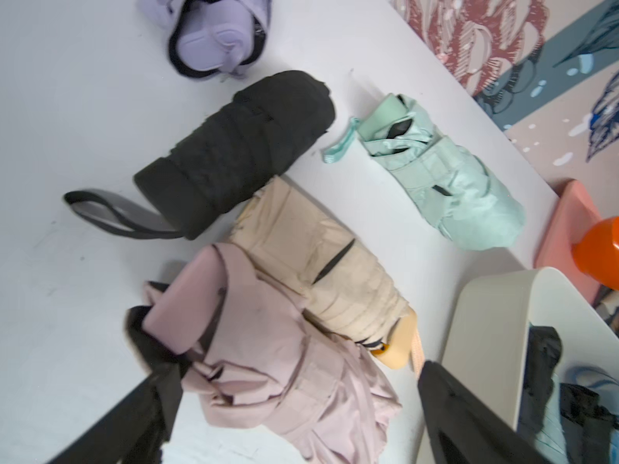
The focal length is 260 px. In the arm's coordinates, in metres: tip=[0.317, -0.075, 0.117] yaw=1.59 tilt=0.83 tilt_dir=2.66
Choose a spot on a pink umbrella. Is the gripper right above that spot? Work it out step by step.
Pink umbrella: pixel (255, 354)
Going straight down, the gripper lands at: (259, 349)
Error right in the image ≈ -0.002 m
Error up in the image ≈ -0.002 m
Image right, in the arm's axes = (cos(yaw), sin(yaw)) = (cos(1.59), sin(1.59)) = (-0.019, 1.000)
Image up, in the arm's axes = (-sin(yaw), cos(yaw)) = (-1.000, -0.019)
Move = error right × image right + error up × image up = -0.002 × (-0.019, 1.000) + (-0.002) × (-1.000, -0.019) = (0.002, -0.002) m
Target = tip + move = (0.317, -0.075) + (0.002, -0.002) = (0.319, -0.077) m
Length of the move = √(0.002² + (-0.002)²) = 0.003 m
Lined up (within 0.02 m)? 0.003 < 0.02, so yes
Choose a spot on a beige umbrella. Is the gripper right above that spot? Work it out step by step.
Beige umbrella: pixel (319, 261)
Going straight down, the gripper lands at: (259, 349)
Error right in the image ≈ 0.048 m
Error up in the image ≈ 0.047 m
Image right, in the arm's axes = (cos(yaw), sin(yaw)) = (cos(1.59), sin(1.59)) = (-0.019, 1.000)
Image up, in the arm's axes = (-sin(yaw), cos(yaw)) = (-1.000, -0.019)
Move = error right × image right + error up × image up = 0.048 × (-0.019, 1.000) + 0.047 × (-1.000, -0.019) = (-0.048, 0.047) m
Target = tip + move = (0.317, -0.075) + (-0.048, 0.047) = (0.269, -0.028) m
Length of the move = √((-0.048)² + 0.047²) = 0.067 m
Lined up (within 0.02 m)? 0.067 ≥ 0.02, so no
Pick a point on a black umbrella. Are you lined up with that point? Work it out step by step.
Black umbrella: pixel (235, 152)
Going straight down, the gripper lands at: (259, 349)
Error right in the image ≈ -0.013 m
Error up in the image ≈ 0.115 m
Image right, in the arm's axes = (cos(yaw), sin(yaw)) = (cos(1.59), sin(1.59)) = (-0.019, 1.000)
Image up, in the arm's axes = (-sin(yaw), cos(yaw)) = (-1.000, -0.019)
Move = error right × image right + error up × image up = -0.013 × (-0.019, 1.000) + 0.115 × (-1.000, -0.019) = (-0.115, -0.015) m
Target = tip + move = (0.317, -0.075) + (-0.115, -0.015) = (0.202, -0.090) m
Length of the move = √((-0.115)² + (-0.015)²) = 0.116 m
Lined up (within 0.02 m)? 0.116 ≥ 0.02, so no
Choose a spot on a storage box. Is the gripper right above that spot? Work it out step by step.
Storage box: pixel (496, 321)
Going straight down, the gripper lands at: (259, 349)
Error right in the image ≈ 0.222 m
Error up in the image ≈ 0.002 m
Image right, in the arm's axes = (cos(yaw), sin(yaw)) = (cos(1.59), sin(1.59)) = (-0.019, 1.000)
Image up, in the arm's axes = (-sin(yaw), cos(yaw)) = (-1.000, -0.019)
Move = error right × image right + error up × image up = 0.222 × (-0.019, 1.000) + 0.002 × (-1.000, -0.019) = (-0.006, 0.222) m
Target = tip + move = (0.317, -0.075) + (-0.006, 0.222) = (0.311, 0.147) m
Length of the move = √((-0.006)² + 0.222²) = 0.222 m
Lined up (within 0.02 m)? 0.222 ≥ 0.02, so no
